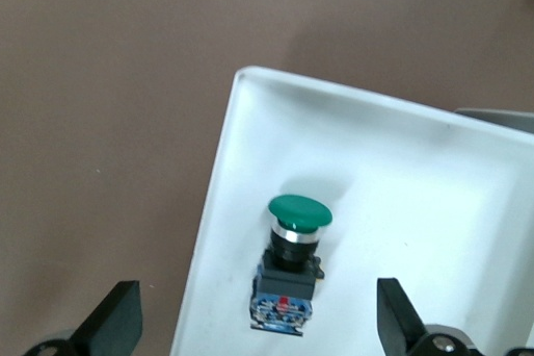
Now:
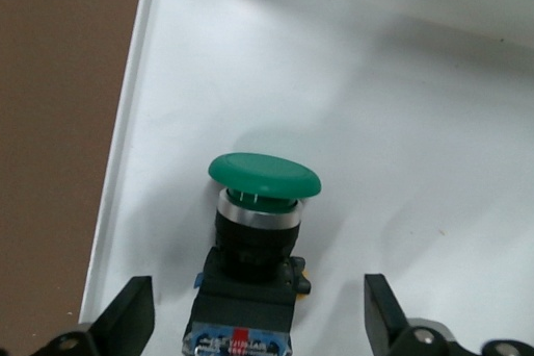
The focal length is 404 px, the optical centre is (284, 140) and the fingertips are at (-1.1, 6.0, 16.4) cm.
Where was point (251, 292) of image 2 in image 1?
[290, 277]
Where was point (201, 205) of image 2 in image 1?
[259, 223]
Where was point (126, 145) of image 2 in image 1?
[215, 188]
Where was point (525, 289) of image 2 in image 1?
[461, 271]
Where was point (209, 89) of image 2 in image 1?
[267, 154]
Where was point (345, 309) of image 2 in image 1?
[345, 286]
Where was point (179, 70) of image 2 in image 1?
[249, 142]
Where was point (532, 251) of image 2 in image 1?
[466, 250]
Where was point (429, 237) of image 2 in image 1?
[398, 247]
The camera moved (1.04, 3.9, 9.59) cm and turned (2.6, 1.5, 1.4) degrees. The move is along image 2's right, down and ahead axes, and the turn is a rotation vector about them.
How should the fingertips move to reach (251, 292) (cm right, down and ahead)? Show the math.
Match in image 1: (290, 277)
Lens distortion: small
Without the rotation = (290, 277) rotated by (-2.6, -1.5, -1.4) degrees = (283, 298)
Shift in x = 283 - 251 = 32 px
Pixels from centre = 283 - 284 = -1 px
Depth = (focal length * move right - pixels from centre * move ahead) / shift = (404 * 1.04 - (-1) * 9.59) / 32 = (420.16 - (-9.59)) / 32 = 429.75 / 32 = 13.4 cm
Right of the camera = (x - centre x) * depth / focal length = (251 - 284) * 13.4 / 404 = -1.1 cm
Down from the camera = (y - centre y) * depth / focal length = (292 - 140) * 13.4 / 404 = 5.0 cm
From the fingertips = (right, down, depth) - fingertips = (-1.1, 5.0, 13.4) - (-1.1, 6.0, 16.4) = (0.0, -1.0, -3.0) cm
If I closed now, would that point be between the fingertips? maybe
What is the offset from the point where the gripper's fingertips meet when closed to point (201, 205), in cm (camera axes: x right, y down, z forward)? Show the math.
Match in image 1: (259, 223)
Lens distortion: small
Without the rotation = (259, 223) rotated by (-2.6, -1.5, -1.4) degrees = (250, 243)
Shift in x = 250 - 201 = 49 px
Pixels from centre = 250 - 284 = -34 px
Depth = (focal length * move right - pixels from centre * move ahead) / shift = (404 * 1.04 - (-34) * 9.59) / 49 = (420.16 - (-326.06)) / 49 = 746.22 / 49 = 15.2 cm
Right of the camera = (x - centre x) * depth / focal length = (201 - 284) * 15.2 / 404 = -3.1 cm
Down from the camera = (y - centre y) * depth / focal length = (205 - 140) * 15.2 / 404 = 2.4 cm
From the fingertips = (right, down, depth) - fingertips = (-3.1, 2.4, 15.2) - (-1.1, 6.0, 16.4) = (-2.0, -3.6, -1.2) cm
If I closed now, would that point be between the fingertips? no
